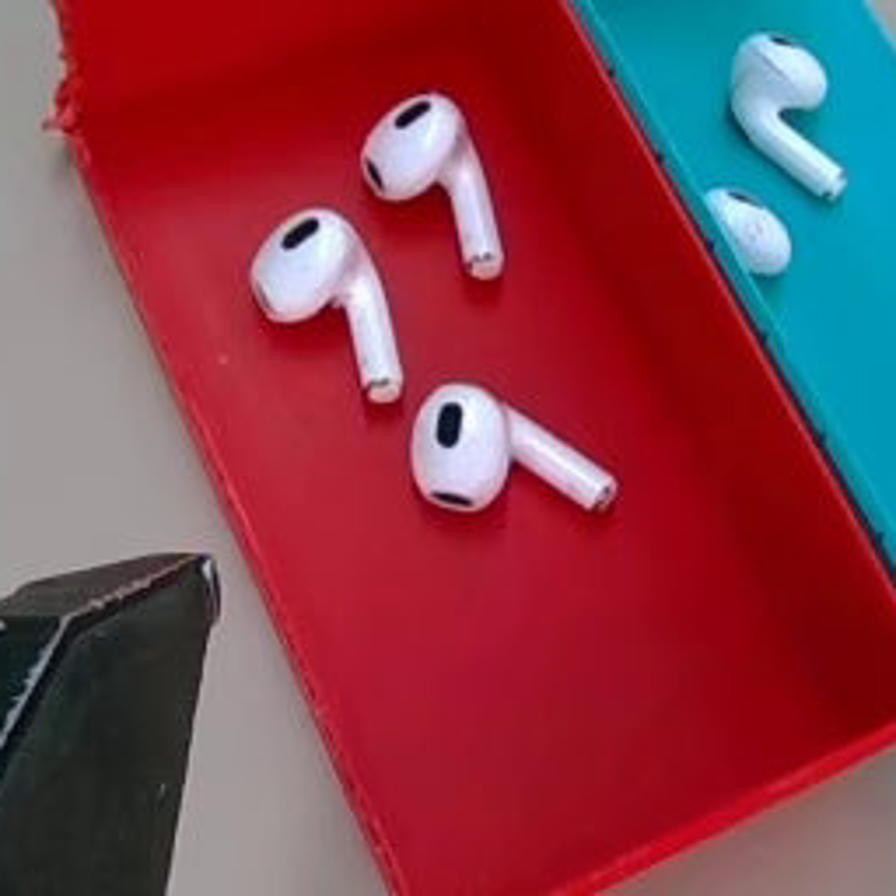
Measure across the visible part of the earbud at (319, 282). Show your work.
Real span ≈ 2.8 cm
Endpoints: (272, 235), (400, 364)
Span in the image = √((400 − 272)² + (364 − 235)²) = 182 px
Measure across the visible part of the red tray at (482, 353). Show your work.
Real span ≈ 8.1 cm
Endpoints: (218, 483), (702, 246)
Span in the image = √((702 − 218)² + (483 − 246)²) = 539 px
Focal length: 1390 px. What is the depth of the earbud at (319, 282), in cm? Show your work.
Depth = focal length × real span / span in the image = 1390 × 2.8 / 182 = 21.4 cm
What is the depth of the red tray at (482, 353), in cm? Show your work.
Depth = focal length × real span / span in the image = 1390 × 8.1 / 539 = 20.9 cm
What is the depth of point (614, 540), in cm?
21.5
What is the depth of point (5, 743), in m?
0.07
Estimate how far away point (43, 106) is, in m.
0.23
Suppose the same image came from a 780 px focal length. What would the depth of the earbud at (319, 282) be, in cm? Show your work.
Depth = focal length × real span / span in the image = 780 × 2.8 / 182 = 12.0 cm
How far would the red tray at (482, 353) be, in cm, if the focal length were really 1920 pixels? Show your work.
Depth = focal length × real span / span in the image = 1920 × 8.1 / 539 = 28.9 cm
